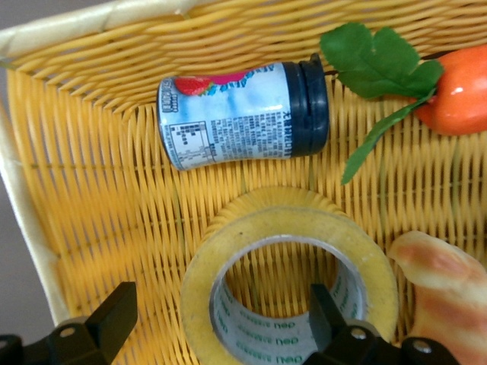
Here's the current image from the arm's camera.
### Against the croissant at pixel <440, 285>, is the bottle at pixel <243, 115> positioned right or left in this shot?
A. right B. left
B

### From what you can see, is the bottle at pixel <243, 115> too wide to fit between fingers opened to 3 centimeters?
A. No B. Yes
B

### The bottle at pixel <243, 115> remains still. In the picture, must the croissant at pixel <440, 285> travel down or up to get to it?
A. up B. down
A

